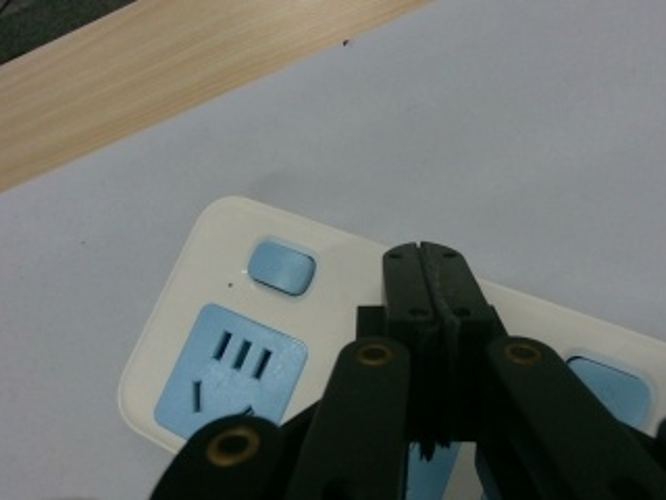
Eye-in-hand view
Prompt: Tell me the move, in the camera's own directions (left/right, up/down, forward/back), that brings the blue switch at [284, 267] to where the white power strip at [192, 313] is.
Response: left: 1.0 inches, then down: 0.5 inches, then forward: 0.1 inches

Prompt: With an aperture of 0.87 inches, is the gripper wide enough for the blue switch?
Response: yes

